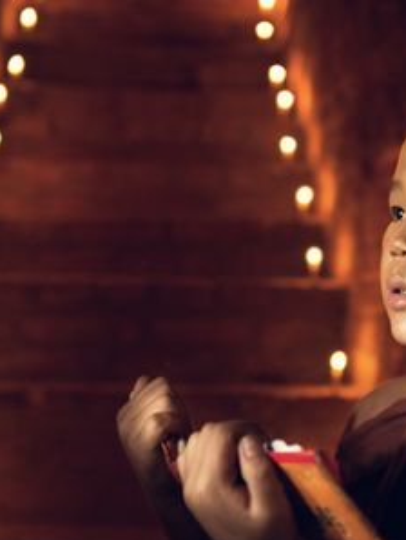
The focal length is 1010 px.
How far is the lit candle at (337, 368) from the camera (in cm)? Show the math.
Edges: (338, 349), (338, 383)
True span: about 10.7 cm
Span in the image = 383 - 349 = 34 px
Distance from the camera = focal length * true span / span in the image = 1010 * 10.7 / 34 = 317.9 cm
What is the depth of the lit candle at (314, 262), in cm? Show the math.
Edges: (314, 245), (314, 275)
True span: about 10.6 cm
Span in the image = 275 - 245 = 30 px
Distance from the camera = focal length * true span / span in the image = 1010 * 10.6 / 30 = 356.9 cm
